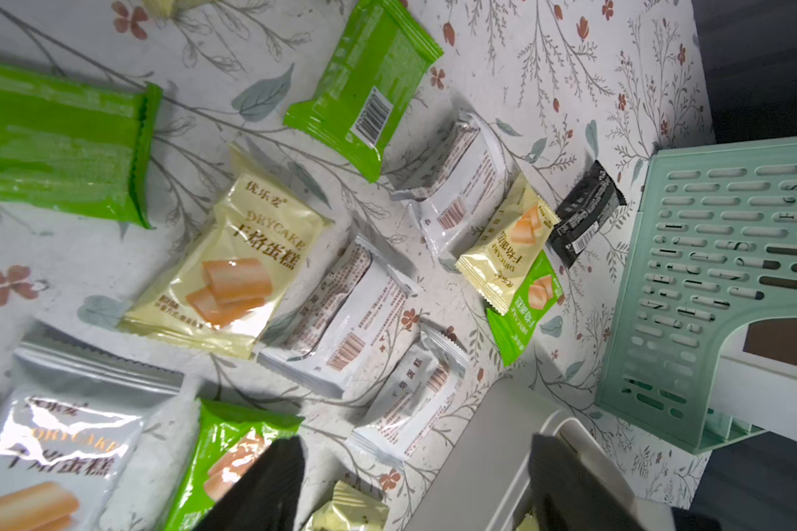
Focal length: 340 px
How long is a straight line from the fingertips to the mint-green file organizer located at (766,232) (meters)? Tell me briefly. Approximately 0.357 metres.
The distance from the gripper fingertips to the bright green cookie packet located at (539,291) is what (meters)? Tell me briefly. approx 0.204 metres
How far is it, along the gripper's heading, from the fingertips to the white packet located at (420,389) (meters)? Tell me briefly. About 0.093 metres, forward only.
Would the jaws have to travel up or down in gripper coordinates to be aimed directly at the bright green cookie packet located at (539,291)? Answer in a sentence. It's down.
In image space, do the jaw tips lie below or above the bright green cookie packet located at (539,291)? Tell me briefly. The jaw tips appear below the bright green cookie packet located at (539,291) in the picture.
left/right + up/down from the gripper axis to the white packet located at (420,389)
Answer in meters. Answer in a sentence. Move the gripper 0.006 metres to the right and 0.074 metres down.
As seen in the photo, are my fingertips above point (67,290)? No.
